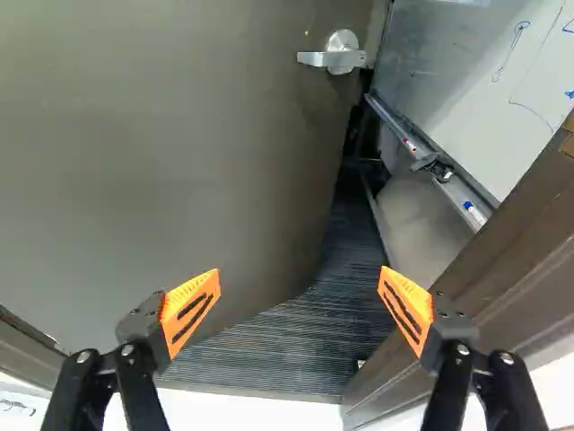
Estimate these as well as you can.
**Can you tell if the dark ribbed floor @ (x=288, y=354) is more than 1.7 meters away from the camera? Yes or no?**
no

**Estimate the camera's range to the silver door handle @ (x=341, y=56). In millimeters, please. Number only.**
427

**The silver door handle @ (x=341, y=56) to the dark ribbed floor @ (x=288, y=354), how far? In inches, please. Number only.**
42.1

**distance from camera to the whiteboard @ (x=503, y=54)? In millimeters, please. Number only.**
586

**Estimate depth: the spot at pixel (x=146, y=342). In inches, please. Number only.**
4.2

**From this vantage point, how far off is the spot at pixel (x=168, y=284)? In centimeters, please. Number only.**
66.4

